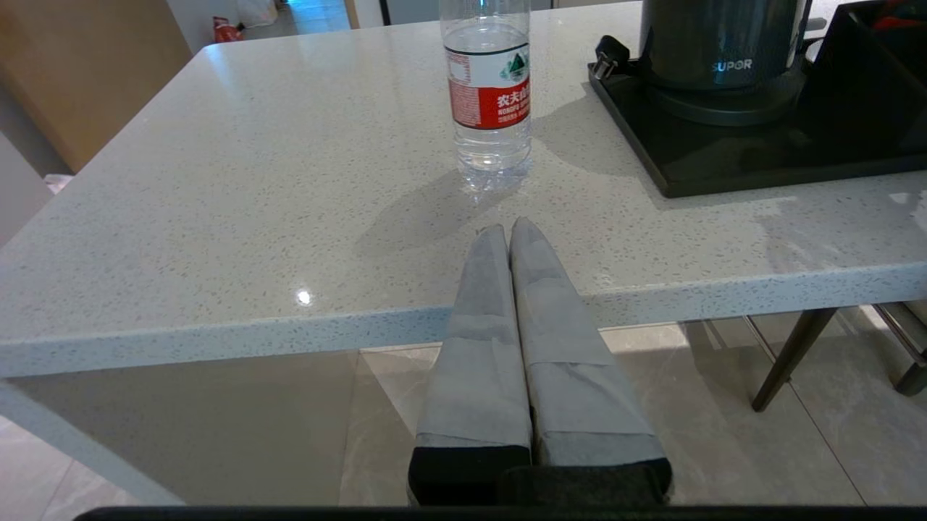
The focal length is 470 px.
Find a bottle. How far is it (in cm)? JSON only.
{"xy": [484, 24], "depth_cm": 29.7}
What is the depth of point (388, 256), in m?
0.35
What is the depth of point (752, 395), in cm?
115.0
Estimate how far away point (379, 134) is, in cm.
47.5
